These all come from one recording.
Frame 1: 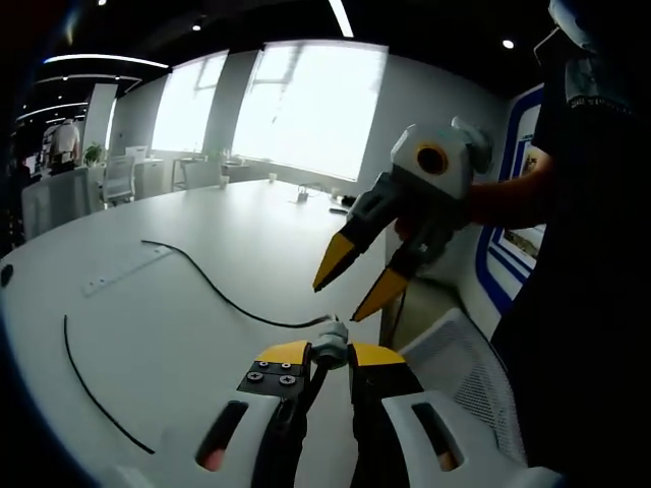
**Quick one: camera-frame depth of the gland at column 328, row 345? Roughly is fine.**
About 0.1 meters.

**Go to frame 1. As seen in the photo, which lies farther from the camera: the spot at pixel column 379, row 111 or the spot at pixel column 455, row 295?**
The spot at pixel column 455, row 295.

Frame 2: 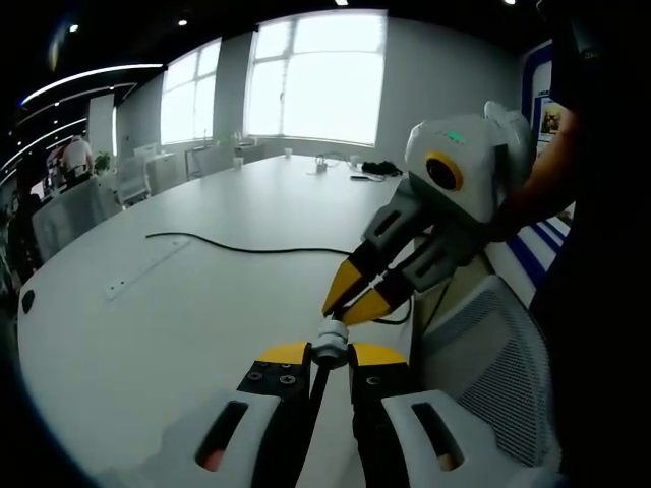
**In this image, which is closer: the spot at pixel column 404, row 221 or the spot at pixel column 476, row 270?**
The spot at pixel column 404, row 221.

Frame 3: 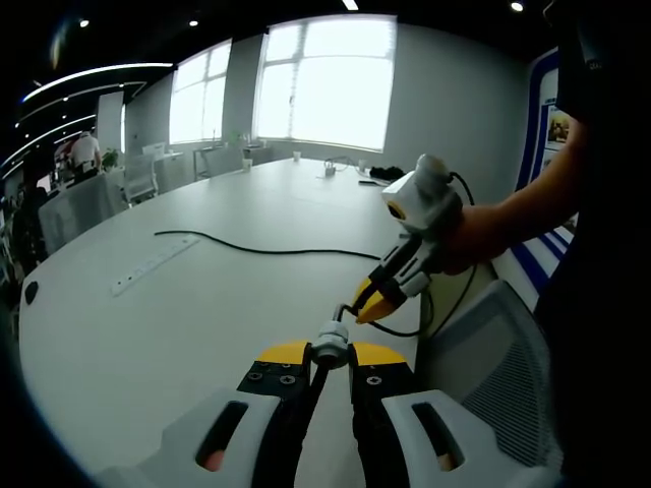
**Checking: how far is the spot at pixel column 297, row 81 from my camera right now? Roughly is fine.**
About 2.1 meters.

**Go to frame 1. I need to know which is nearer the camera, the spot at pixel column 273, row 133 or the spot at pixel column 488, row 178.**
The spot at pixel column 488, row 178.

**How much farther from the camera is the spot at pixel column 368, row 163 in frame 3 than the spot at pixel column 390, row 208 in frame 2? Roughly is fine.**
2.1 meters.

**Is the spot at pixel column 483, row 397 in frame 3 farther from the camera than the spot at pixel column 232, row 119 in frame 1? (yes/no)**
No.

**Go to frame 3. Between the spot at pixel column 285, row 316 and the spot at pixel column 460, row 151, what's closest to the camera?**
The spot at pixel column 285, row 316.

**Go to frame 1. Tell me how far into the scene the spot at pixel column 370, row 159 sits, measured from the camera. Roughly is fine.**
About 2.2 meters.

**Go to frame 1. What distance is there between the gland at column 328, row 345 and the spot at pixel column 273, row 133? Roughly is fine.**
About 2.9 meters.

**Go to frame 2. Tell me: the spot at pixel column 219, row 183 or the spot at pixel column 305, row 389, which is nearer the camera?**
The spot at pixel column 305, row 389.

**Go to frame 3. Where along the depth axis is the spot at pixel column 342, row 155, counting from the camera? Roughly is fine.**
About 2.3 meters.

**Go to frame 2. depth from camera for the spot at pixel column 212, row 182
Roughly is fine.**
About 1.0 meters.

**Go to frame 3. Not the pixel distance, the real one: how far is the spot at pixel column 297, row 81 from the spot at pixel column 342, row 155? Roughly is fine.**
About 1.2 meters.

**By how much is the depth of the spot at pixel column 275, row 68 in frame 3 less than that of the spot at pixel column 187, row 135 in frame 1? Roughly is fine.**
0.7 meters.

